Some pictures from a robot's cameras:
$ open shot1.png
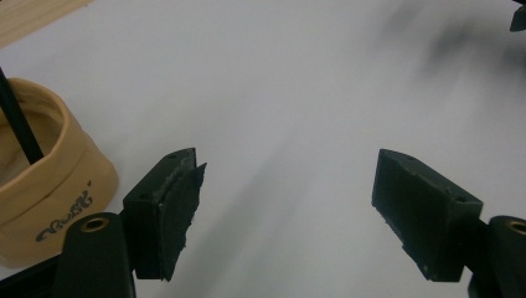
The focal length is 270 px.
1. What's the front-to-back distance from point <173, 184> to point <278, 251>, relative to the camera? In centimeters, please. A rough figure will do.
11
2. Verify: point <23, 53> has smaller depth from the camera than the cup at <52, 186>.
no
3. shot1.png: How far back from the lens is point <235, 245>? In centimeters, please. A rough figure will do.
19
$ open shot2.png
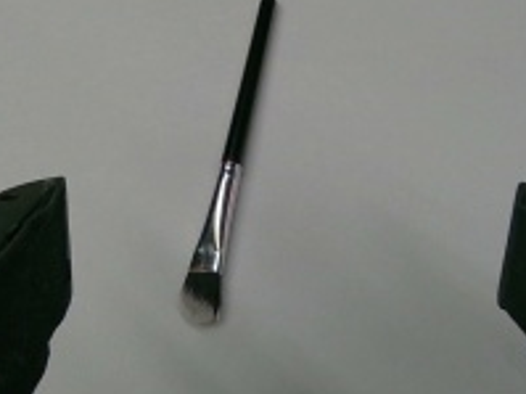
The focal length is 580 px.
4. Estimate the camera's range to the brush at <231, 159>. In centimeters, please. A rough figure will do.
19
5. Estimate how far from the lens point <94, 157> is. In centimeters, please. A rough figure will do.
20
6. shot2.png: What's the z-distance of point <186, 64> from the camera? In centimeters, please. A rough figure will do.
23
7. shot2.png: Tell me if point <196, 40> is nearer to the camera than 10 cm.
no
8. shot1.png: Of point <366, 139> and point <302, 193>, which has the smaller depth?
point <302, 193>
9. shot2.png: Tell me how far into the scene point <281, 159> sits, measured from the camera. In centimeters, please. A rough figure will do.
20
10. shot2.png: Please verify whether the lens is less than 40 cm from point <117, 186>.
yes
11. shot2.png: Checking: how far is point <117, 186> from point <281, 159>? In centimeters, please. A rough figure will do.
6
